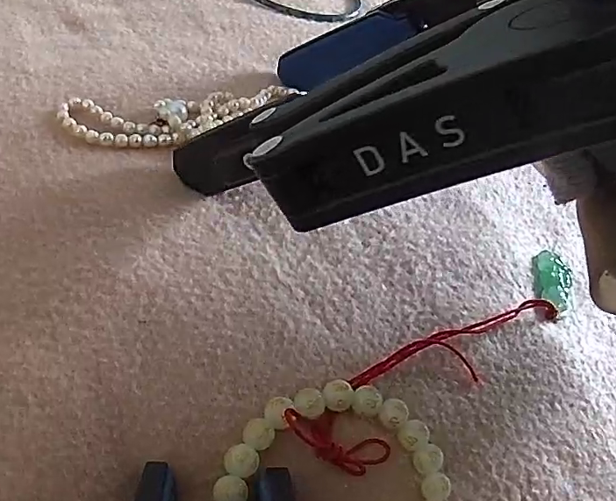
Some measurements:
Let me check the distance from the spot at <163, 373> to the green pendant at <554, 277>. Answer in mm. No need to be exact.
142 millimeters or so.
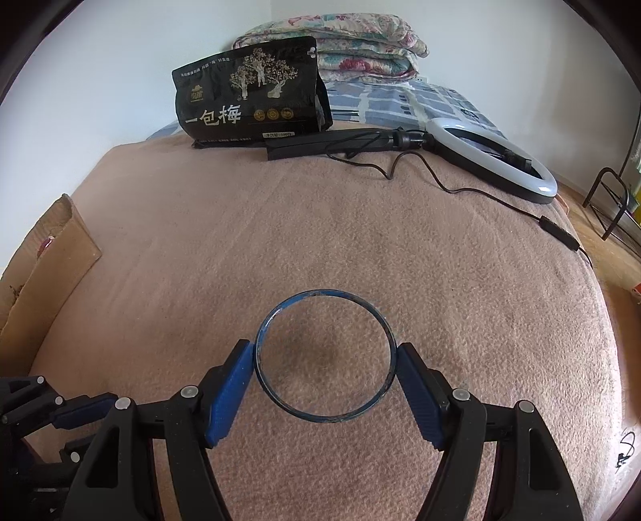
Let me check the distance from the spot at <375, 359> to the spot at <167, 342>. Answer in mm. No need to be exact.
137 millimeters or so.
